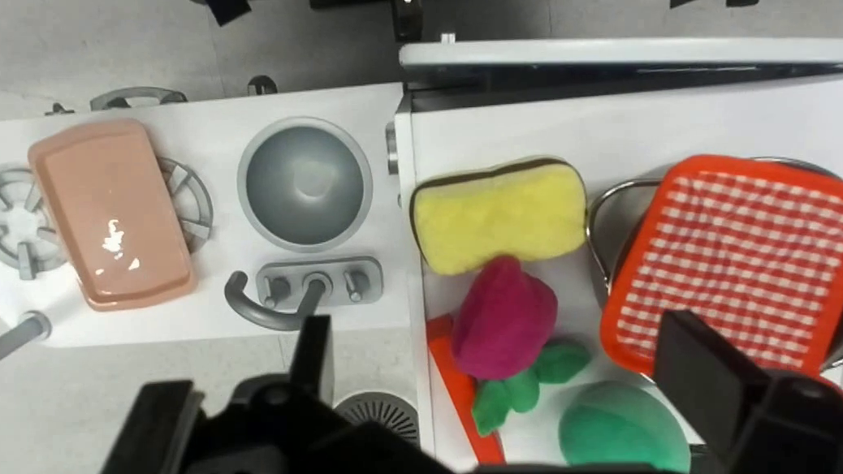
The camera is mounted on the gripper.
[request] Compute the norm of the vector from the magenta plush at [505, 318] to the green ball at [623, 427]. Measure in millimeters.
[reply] approx. 95 millimeters
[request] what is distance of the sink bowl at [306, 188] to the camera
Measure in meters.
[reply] approx. 0.759 meters
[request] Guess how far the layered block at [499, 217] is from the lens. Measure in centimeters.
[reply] approx. 28.5 centimeters
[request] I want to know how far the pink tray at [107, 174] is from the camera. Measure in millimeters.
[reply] approx. 715 millimeters
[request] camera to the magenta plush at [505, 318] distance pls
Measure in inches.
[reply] approx. 11.3 inches
